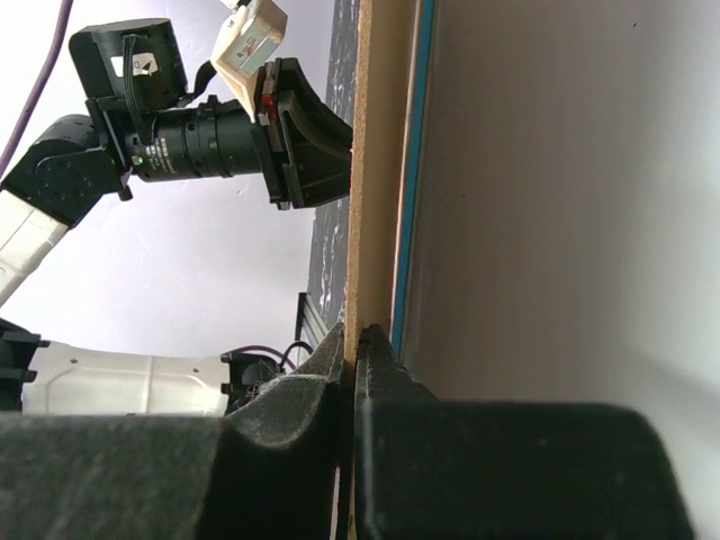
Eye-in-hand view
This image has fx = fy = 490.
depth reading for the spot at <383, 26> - 10.7 centimeters
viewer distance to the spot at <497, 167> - 29.9 centimeters
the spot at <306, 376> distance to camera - 9.8 centimeters
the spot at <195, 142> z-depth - 38.3 centimeters
